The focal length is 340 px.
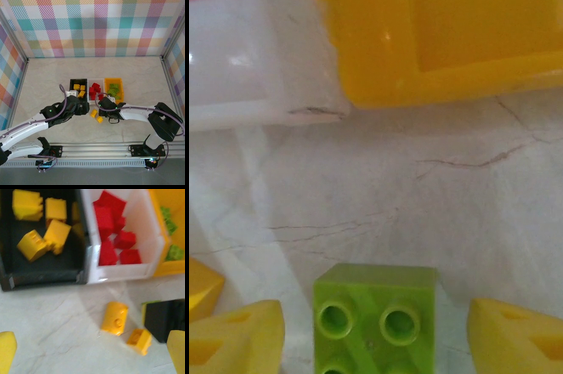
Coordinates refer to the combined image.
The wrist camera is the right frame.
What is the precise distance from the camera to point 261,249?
11.1cm

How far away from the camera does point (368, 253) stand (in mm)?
103

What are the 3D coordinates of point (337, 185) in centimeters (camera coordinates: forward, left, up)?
(10.5, 1.2, 0.0)

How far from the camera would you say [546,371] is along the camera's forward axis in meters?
0.057

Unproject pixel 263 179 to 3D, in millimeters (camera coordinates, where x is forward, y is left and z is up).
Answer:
(110, 37, 3)

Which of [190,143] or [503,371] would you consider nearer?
[503,371]

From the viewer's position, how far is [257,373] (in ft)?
0.241

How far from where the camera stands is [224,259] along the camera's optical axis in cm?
11.4

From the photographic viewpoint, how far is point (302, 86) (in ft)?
0.219

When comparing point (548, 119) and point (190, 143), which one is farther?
point (190, 143)

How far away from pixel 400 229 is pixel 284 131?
48 mm

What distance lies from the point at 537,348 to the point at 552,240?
36 mm

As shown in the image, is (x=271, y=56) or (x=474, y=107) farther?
(x=474, y=107)

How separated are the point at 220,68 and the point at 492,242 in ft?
0.268

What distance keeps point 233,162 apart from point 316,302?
57mm

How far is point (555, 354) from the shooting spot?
7.2cm

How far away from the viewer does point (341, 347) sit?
83 millimetres
